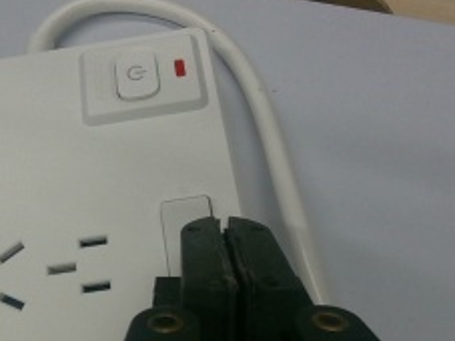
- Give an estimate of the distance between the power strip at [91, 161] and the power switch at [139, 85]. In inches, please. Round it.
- Looks like 1 in.
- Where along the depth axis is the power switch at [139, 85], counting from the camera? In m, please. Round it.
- It's 0.13 m away.
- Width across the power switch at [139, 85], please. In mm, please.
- 13 mm or so.
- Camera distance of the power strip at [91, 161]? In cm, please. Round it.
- Maybe 13 cm.
